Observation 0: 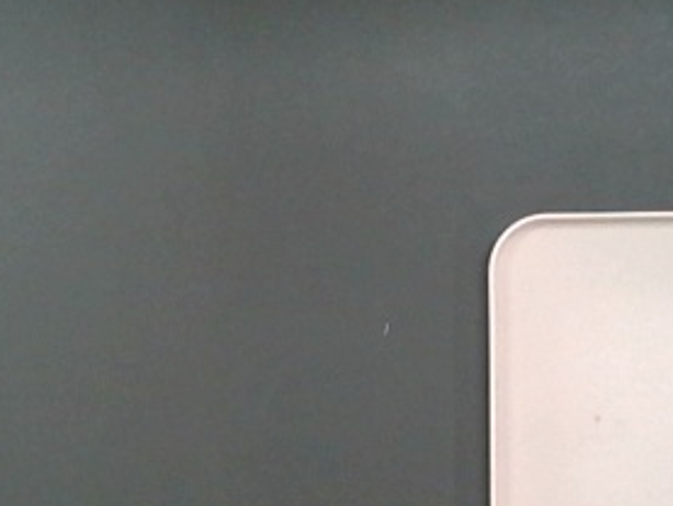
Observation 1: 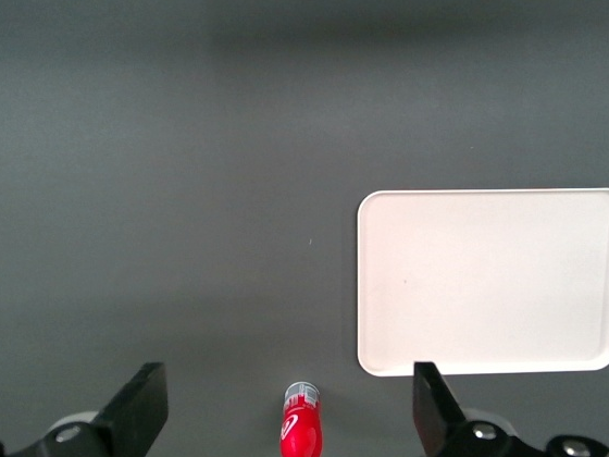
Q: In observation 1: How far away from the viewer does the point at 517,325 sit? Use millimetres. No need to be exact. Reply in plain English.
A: The point at 517,325 sits about 604 mm away.
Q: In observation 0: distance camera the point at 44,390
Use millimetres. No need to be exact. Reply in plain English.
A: I'd say 612 mm.
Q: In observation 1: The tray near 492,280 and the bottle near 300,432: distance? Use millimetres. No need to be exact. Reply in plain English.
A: I get 336 mm.
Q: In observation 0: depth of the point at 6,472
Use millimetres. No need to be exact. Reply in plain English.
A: Maybe 612 mm.
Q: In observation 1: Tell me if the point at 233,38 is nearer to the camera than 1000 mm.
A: yes
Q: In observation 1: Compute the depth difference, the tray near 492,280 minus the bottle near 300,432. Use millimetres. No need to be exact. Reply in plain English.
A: Something like 81 mm.
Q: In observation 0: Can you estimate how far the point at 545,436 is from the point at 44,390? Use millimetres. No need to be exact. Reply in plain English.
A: The distance is about 328 mm.
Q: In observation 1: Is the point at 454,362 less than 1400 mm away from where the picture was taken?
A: yes
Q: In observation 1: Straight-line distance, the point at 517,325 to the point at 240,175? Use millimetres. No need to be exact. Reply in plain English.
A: Roughly 453 mm.
